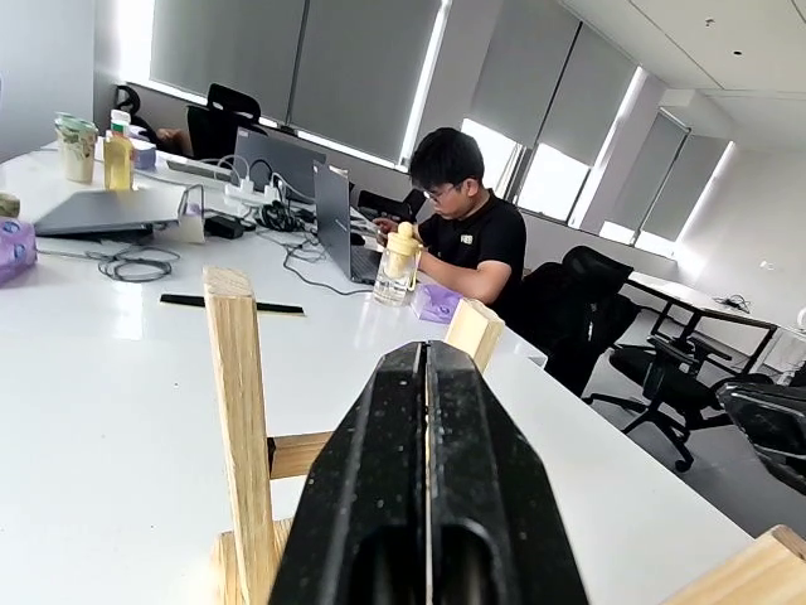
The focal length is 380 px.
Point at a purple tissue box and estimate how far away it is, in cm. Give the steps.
Location: (18, 242)
Edges: (18, 221), (18, 274)
Span in pixels = 274 - 221 = 53 px
True span ≈ 6.9 cm
Depth = focal length × true span / span in pixels = 380 × 6.9 / 53 = 49.5 cm
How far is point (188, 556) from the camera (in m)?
0.266
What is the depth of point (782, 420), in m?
0.161
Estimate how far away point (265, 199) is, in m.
1.089
